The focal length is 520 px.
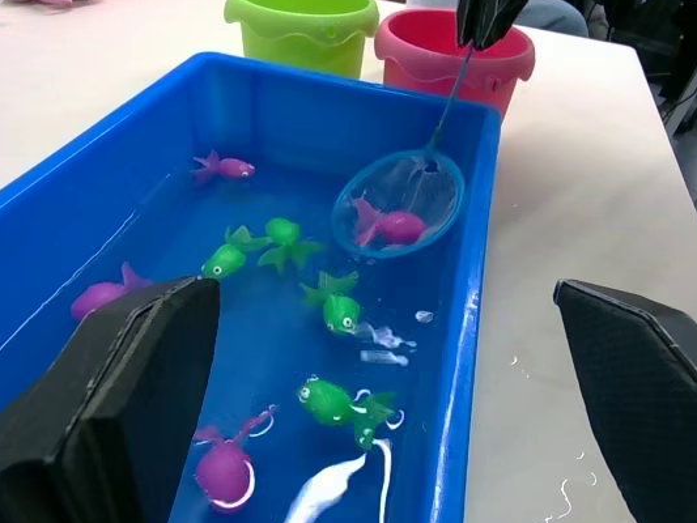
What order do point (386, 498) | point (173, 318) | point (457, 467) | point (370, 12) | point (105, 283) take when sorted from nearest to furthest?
point (173, 318) → point (457, 467) → point (386, 498) → point (105, 283) → point (370, 12)

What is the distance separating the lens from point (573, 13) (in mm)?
873

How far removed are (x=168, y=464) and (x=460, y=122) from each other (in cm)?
25.8

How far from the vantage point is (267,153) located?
34.5cm

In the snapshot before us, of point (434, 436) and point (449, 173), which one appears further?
point (449, 173)

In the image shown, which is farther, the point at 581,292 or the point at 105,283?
the point at 105,283

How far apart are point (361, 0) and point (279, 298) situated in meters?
0.287

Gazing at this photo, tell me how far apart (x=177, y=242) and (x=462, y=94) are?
7.69 inches

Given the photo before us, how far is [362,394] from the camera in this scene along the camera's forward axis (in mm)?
219

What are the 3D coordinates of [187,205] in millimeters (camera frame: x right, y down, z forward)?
(-97, -33, 314)

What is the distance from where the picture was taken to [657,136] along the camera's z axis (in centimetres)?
48.9

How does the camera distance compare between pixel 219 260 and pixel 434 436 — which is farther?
pixel 219 260

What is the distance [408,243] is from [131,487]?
216 millimetres

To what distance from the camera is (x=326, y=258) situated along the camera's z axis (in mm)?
282

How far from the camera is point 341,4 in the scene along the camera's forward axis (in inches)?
17.42

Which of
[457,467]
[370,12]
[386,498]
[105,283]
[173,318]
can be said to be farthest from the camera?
[370,12]

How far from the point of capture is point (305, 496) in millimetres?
187

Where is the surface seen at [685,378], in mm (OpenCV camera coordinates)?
(42, 14, 61)

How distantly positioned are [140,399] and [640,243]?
0.376m

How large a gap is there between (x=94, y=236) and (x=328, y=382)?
138 millimetres

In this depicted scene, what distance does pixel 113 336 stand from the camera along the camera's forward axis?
0.066 meters

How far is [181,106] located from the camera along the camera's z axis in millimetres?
301

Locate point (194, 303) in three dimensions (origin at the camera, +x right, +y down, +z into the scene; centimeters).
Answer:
(-2.4, 0.7, 8.1)
